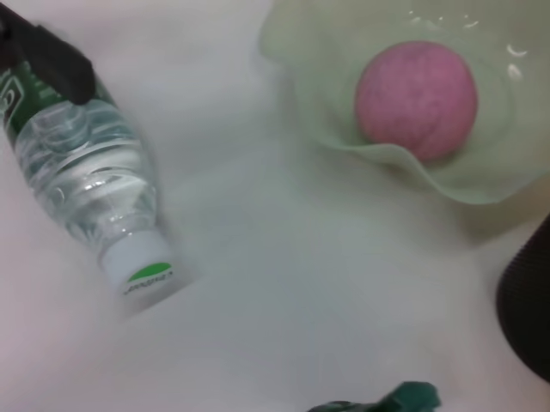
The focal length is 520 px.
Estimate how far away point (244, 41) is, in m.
0.362
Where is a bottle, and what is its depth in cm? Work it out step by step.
Location: (81, 156)
Opposite edges: (26, 179), (123, 118)
Apparent size = √((123 - 26)² + (179 - 118)²) = 115 px
Real size ≈ 5.6 cm
Depth = focal length × real size / apparent size = 520 × 5.6 / 115 = 25.3 cm
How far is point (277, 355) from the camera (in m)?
0.248
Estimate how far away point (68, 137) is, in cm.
25.3
